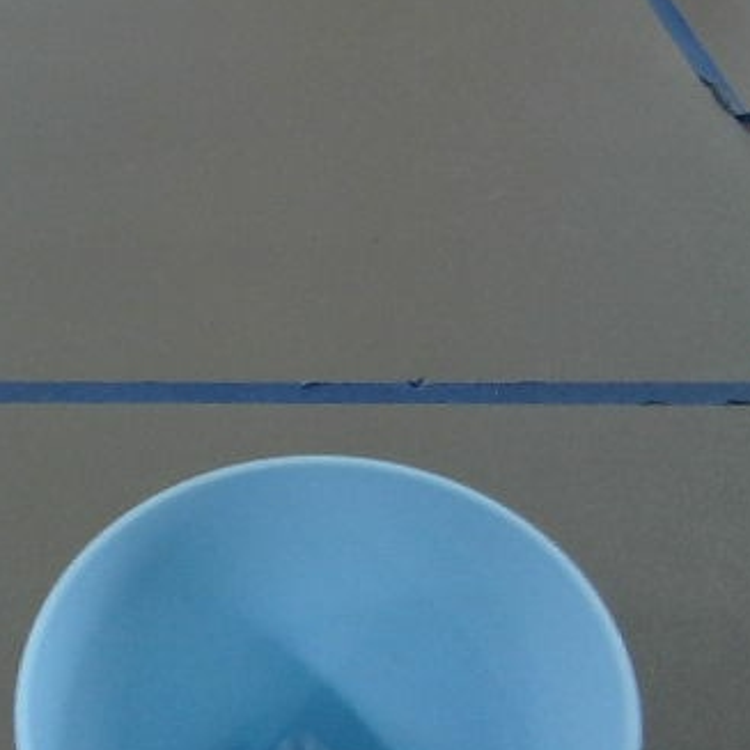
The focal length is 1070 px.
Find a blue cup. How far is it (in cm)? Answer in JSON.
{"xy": [352, 599], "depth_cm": 17.3}
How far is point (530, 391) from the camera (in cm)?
30.4
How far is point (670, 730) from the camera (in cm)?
22.2
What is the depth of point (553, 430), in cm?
29.1
